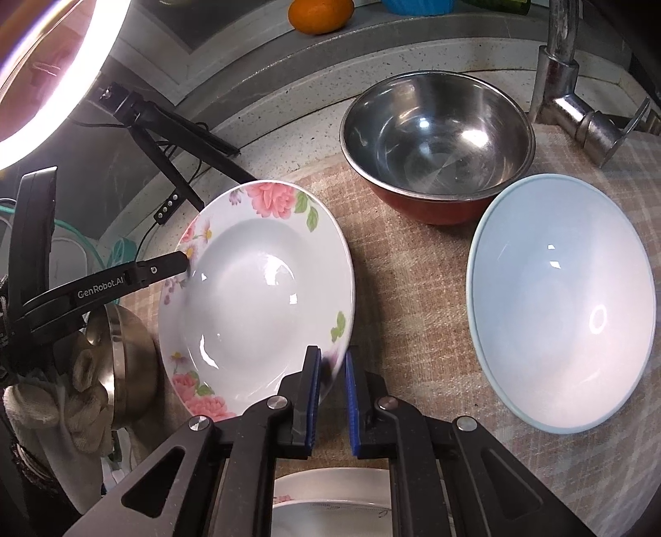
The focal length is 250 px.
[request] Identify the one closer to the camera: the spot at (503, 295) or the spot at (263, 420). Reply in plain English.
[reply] The closer one is the spot at (263, 420).
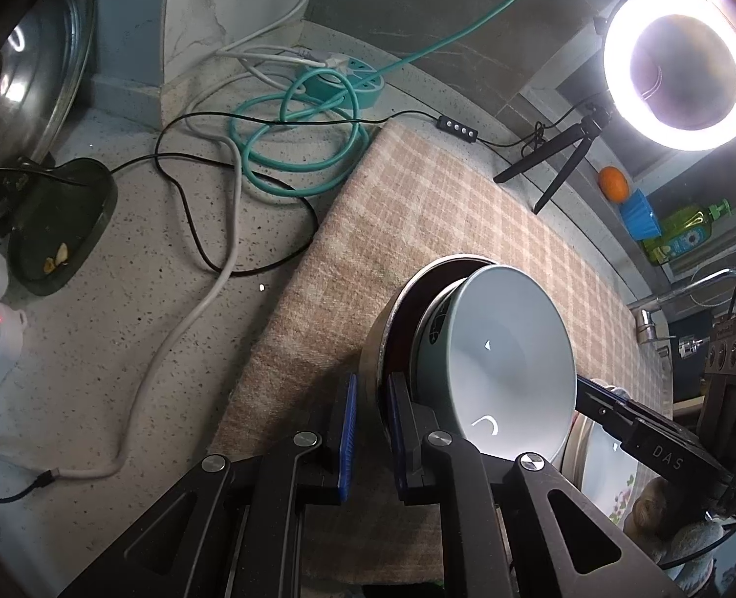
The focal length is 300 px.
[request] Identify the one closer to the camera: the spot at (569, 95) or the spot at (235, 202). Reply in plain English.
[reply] The closer one is the spot at (235, 202).
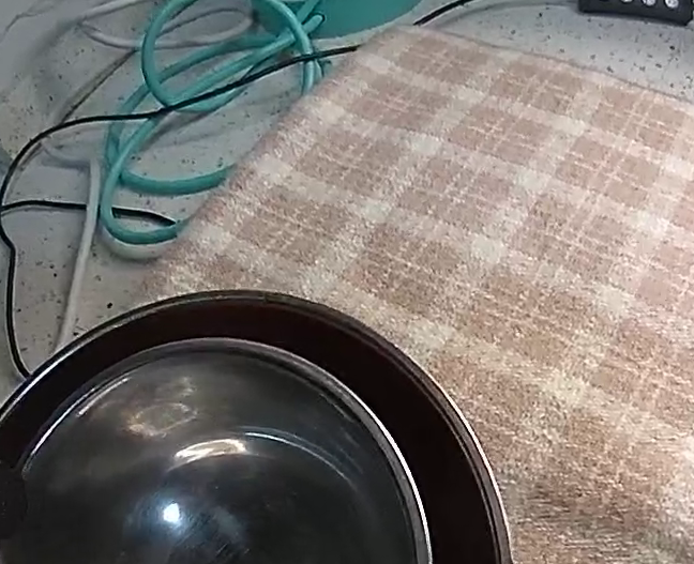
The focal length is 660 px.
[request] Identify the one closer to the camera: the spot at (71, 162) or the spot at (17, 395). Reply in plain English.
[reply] The closer one is the spot at (17, 395).
